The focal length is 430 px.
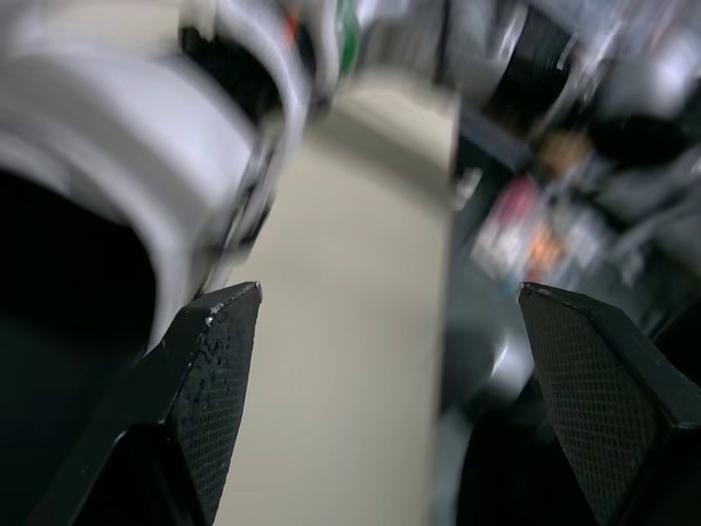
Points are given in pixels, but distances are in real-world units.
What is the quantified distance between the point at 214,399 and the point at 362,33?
0.251 metres

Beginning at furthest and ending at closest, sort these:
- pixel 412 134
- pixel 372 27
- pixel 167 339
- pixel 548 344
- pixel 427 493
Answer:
pixel 412 134, pixel 372 27, pixel 427 493, pixel 548 344, pixel 167 339

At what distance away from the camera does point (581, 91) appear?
0.933ft

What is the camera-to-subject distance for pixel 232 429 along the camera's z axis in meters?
0.081

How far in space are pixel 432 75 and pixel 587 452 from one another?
26.3cm

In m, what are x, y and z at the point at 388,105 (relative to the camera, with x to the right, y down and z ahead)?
(0.031, -0.135, 0.366)

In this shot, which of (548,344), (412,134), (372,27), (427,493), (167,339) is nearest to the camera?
(167,339)

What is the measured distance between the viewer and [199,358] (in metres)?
0.066

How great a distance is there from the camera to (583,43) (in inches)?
10.87

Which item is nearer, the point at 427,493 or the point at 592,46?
the point at 427,493

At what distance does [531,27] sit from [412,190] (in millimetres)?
127

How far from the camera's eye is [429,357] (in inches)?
9.34

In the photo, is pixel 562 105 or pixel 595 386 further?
pixel 562 105

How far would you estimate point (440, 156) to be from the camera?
36.2 cm

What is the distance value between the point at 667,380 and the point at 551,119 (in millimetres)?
277

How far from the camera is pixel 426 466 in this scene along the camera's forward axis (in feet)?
0.661

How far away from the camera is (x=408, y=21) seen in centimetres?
26.1

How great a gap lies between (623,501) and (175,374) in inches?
2.74

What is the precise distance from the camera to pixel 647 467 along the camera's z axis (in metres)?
0.060

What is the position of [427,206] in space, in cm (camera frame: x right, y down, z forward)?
(5.5, -4.2, 31.6)

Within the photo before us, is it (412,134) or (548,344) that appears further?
(412,134)

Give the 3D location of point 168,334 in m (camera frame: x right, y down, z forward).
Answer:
(-0.030, 0.011, 0.069)
